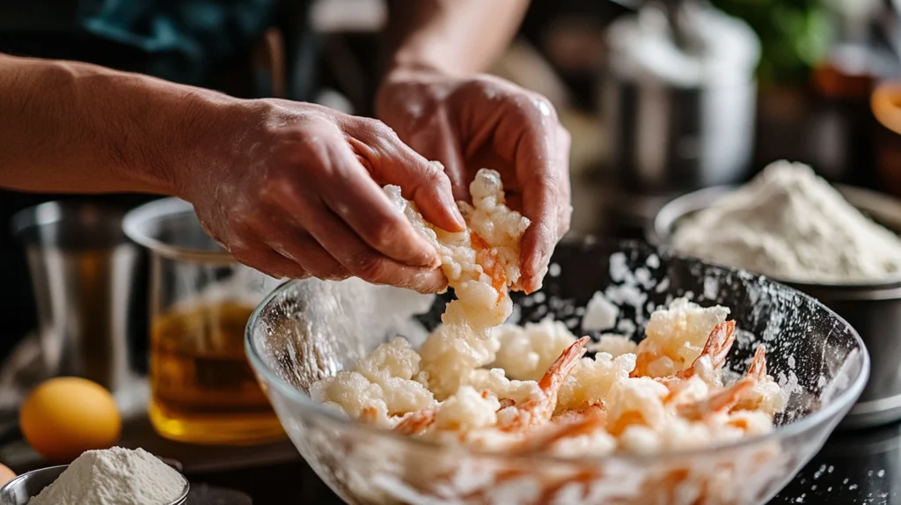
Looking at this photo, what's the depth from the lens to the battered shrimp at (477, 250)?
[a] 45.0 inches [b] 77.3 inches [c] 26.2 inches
[c]
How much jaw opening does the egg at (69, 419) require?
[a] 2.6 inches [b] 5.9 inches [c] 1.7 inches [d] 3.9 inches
[c]
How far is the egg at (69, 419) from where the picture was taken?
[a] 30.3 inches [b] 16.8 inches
[a]
